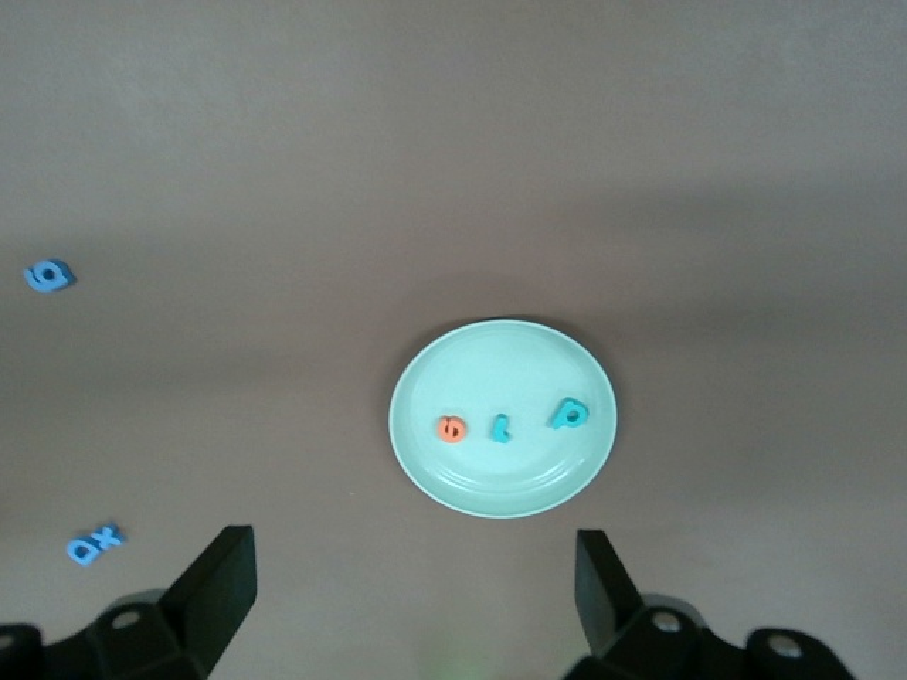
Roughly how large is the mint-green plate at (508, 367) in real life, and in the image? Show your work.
Real size: about 19.7 cm
Edges: (389, 419), (615, 419)
Size in the image = 615 - 389 = 226 px
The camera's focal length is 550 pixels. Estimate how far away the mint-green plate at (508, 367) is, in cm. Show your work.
Depth = focal length * real size / size in the image = 550 * 19.7 / 226 = 47.9 cm
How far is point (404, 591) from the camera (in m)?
0.586
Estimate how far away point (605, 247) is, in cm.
44.2
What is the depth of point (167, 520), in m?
0.560
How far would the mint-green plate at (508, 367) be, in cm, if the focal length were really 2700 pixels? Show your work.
Depth = focal length * real size / size in the image = 2700 * 19.7 / 226 = 235.4 cm
